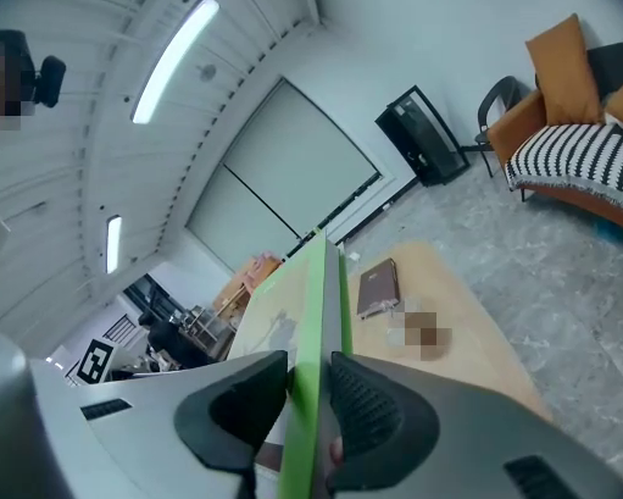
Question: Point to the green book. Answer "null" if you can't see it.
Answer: (312, 323)

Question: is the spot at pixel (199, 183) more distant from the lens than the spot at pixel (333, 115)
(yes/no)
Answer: Yes.

